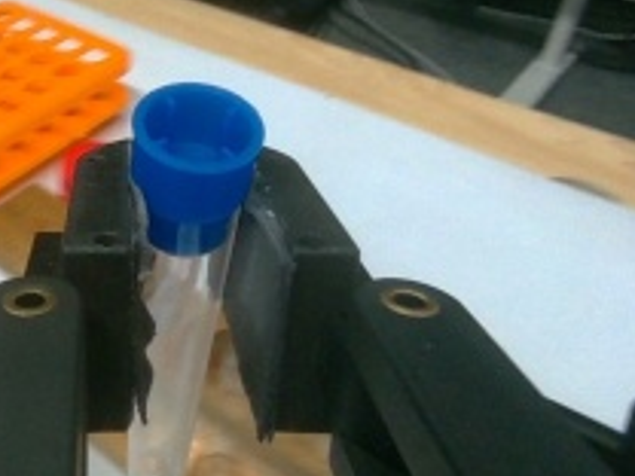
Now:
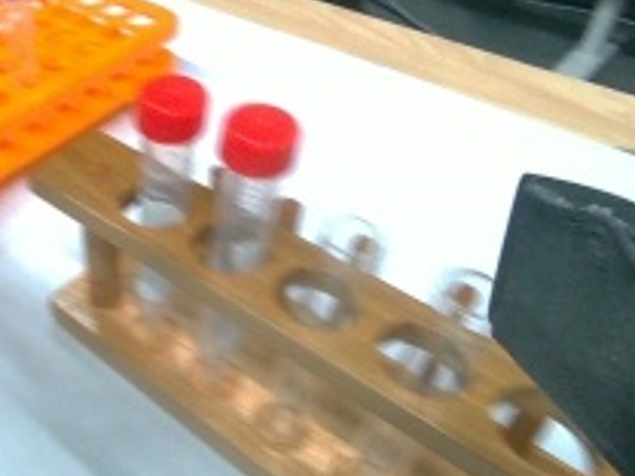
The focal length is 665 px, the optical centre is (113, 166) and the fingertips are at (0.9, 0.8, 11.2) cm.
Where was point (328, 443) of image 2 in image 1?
out of view
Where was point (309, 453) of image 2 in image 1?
out of view
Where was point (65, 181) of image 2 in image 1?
[2, 237]
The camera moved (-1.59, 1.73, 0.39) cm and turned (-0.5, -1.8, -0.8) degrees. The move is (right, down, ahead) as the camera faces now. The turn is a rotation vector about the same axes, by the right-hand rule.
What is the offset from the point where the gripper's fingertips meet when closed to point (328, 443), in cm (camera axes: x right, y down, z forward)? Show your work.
Same point in image 1: out of view, so can't triangulate
Depth ≈ 22.3 cm
Right of the camera = (x - centre x) · depth / focal length = (328 - 113) · 22.3 / 665 = 7.2 cm
Down from the camera = (y - centre y) · depth / focal length = (443 - 166) · 22.3 / 665 = 9.3 cm
Offset = (right, down, depth) - fingertips = (7.2, 9.3, 22.3) - (0.9, 0.8, 11.2) = (6.3, 8.5, 11.1) cm
Between the fingers? no
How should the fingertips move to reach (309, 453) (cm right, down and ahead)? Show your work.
Same point in image 1: out of view, so can't triangulate
Depth ≈ 22.1 cm
Right of the camera = (x - centre x) · depth / focal length = (309 - 113) · 22.1 / 665 = 6.5 cm
Down from the camera = (y - centre y) · depth / focal length = (453 - 166) · 22.1 / 665 = 9.5 cm
Offset = (right, down, depth) - fingertips = (6.5, 9.5, 22.1) - (0.9, 0.8, 11.2) = (5.6, 8.7, 10.9) cm
Between the fingers? no
